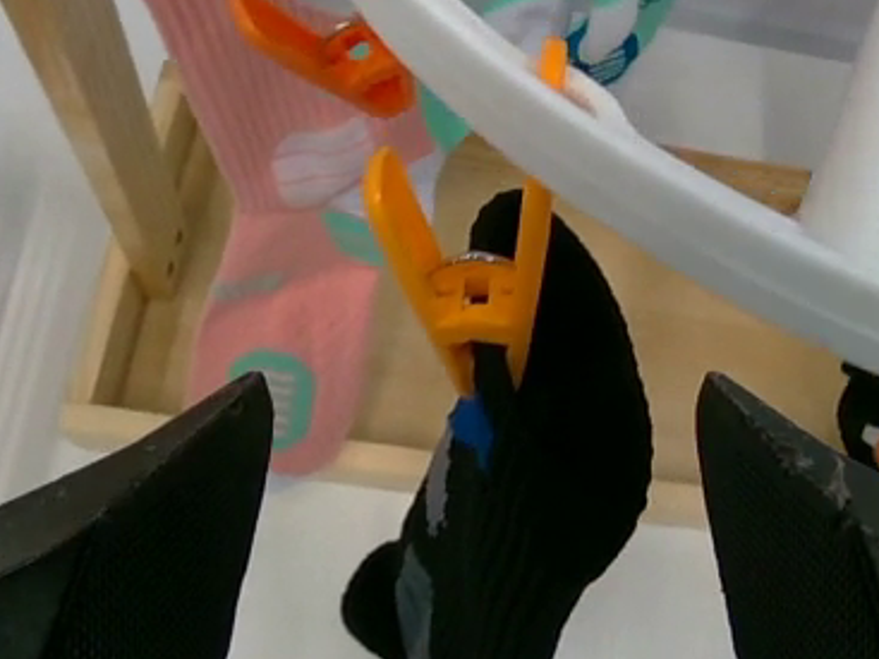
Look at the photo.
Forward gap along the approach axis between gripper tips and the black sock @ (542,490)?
2.2 cm
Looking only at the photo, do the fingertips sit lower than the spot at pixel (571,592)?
no
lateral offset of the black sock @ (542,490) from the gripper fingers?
right 1.3 cm
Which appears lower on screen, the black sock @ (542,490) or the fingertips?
the black sock @ (542,490)
